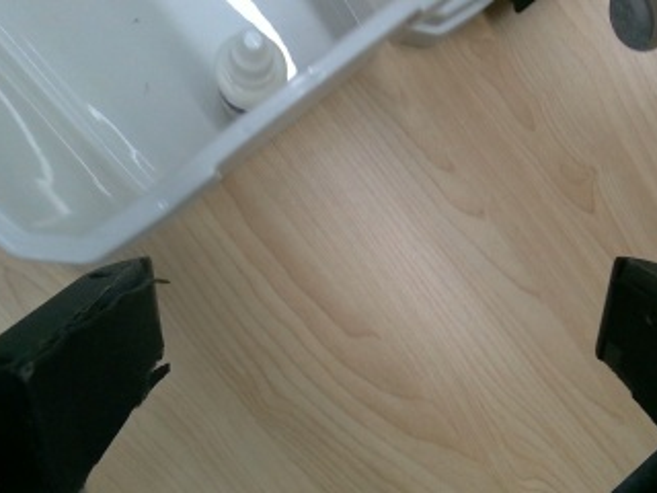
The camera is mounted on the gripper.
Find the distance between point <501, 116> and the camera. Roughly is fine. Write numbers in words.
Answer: Two hundred fifty-nine millimetres.
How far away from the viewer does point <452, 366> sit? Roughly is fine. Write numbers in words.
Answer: Two hundred sixty-nine millimetres.
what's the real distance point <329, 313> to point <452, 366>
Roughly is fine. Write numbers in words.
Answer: Eighty-four millimetres.
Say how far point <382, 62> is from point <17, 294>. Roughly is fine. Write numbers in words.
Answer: Two hundred twenty-seven millimetres.
